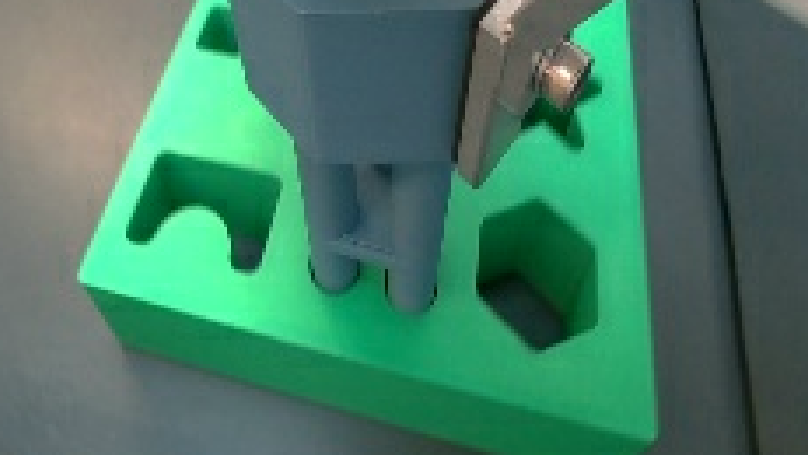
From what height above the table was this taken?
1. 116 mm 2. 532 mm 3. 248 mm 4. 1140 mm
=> 3
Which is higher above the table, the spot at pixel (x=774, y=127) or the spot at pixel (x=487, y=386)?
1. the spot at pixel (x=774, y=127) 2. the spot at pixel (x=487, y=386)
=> 2
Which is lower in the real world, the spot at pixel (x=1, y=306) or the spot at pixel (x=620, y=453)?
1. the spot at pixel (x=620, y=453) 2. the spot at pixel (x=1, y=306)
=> 2
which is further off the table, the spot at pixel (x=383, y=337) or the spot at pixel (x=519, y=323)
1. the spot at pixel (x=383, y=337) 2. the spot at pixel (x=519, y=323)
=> 1
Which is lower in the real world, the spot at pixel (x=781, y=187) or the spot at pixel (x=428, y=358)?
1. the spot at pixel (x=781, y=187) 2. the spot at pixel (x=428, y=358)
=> 1
